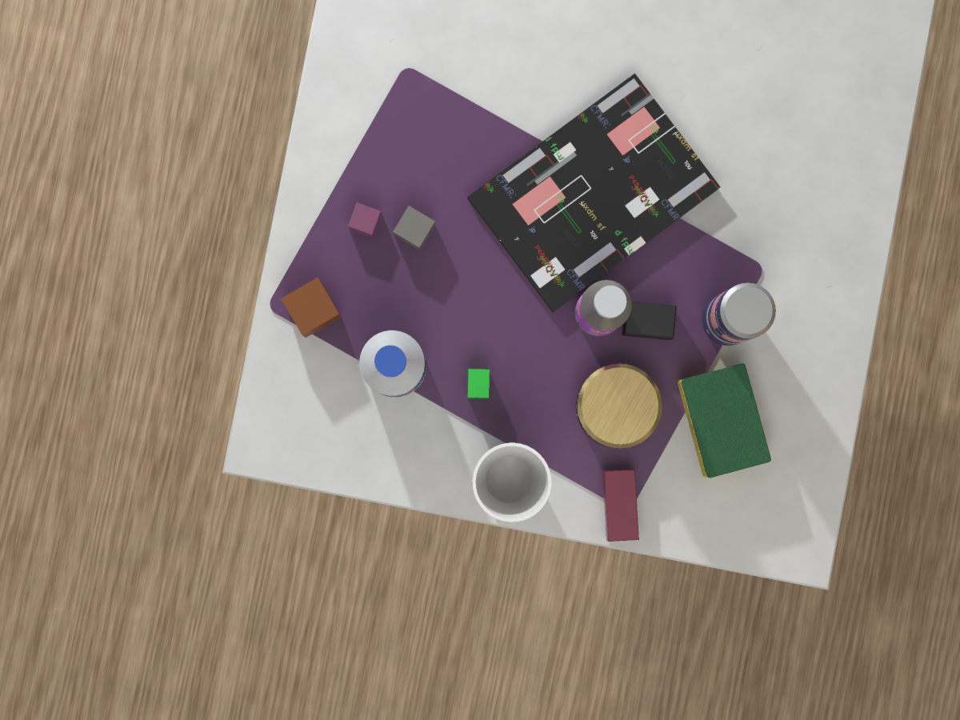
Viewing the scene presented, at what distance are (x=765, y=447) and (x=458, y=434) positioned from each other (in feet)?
1.018

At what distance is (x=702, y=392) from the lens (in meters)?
1.729

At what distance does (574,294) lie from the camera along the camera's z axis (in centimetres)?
175.4

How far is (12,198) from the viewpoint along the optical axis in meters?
2.429

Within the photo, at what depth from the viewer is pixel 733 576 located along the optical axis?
2.417 meters

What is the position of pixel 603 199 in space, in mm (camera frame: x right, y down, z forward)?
(126, -164, 1758)

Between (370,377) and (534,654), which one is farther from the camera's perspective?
(534,654)

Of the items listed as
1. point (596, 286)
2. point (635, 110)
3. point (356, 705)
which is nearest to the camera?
point (596, 286)

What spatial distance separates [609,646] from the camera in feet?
7.907

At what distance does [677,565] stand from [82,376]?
0.875 m

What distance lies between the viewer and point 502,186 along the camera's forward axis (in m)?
1.758

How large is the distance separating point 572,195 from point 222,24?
88.1 centimetres

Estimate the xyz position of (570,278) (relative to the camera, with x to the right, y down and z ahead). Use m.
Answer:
(0.092, -0.083, 1.754)

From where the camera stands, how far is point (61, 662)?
2400mm

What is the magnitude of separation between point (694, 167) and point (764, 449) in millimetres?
295

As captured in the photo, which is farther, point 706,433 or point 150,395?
point 150,395

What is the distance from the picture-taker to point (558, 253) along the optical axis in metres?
1.755
